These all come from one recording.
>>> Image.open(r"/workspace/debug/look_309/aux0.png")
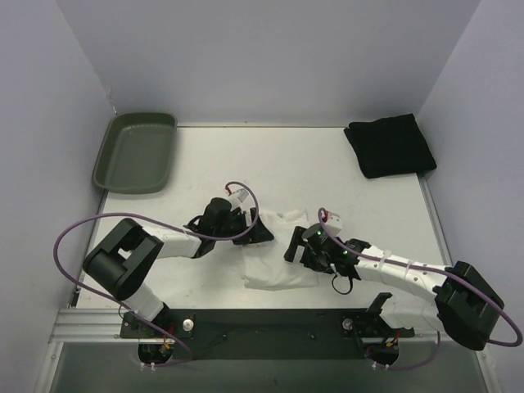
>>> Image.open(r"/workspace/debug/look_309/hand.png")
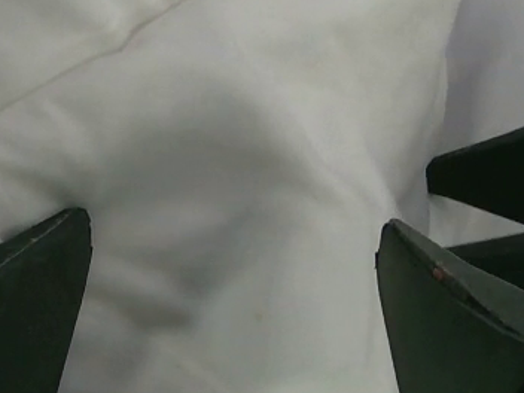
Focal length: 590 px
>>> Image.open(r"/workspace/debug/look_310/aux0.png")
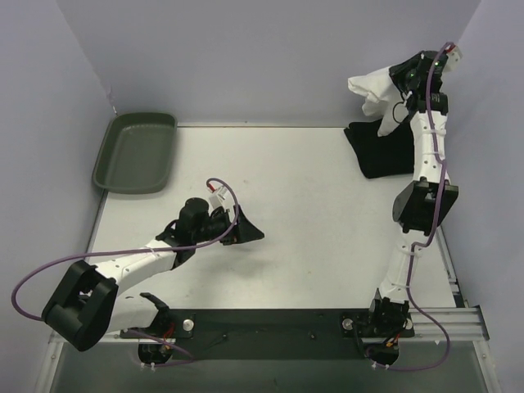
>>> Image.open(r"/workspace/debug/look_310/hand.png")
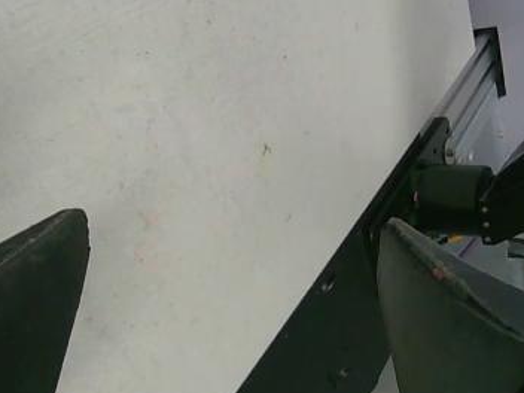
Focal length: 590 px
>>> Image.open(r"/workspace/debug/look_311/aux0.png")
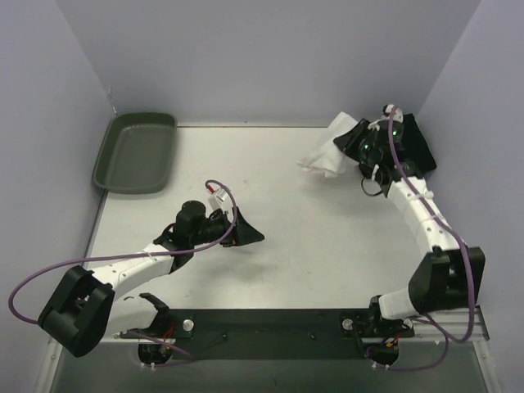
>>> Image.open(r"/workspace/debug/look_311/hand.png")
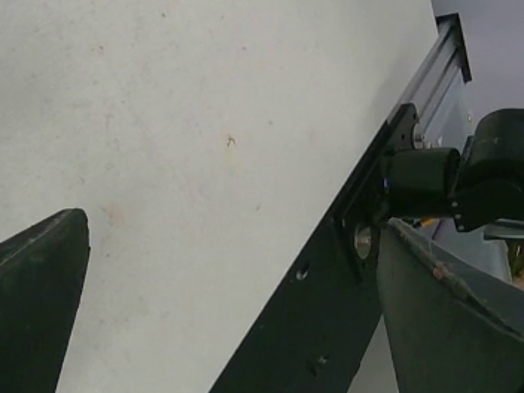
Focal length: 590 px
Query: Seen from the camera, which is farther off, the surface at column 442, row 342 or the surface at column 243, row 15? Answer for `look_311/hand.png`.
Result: I think the surface at column 243, row 15.
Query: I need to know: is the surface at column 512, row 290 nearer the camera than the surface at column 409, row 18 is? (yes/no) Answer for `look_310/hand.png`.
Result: yes
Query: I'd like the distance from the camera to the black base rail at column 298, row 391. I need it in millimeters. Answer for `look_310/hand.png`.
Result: 391 mm from the camera.
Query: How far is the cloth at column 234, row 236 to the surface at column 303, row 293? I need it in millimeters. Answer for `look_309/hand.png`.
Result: Roughly 35 mm.
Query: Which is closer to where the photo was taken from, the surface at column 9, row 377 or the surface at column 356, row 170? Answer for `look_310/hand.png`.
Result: The surface at column 9, row 377 is nearer.
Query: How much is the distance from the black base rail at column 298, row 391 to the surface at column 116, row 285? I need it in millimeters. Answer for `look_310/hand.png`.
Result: approx 178 mm
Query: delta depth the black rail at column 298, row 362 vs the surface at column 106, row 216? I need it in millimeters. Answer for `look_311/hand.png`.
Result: by 138 mm
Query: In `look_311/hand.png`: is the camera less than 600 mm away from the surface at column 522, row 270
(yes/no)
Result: no
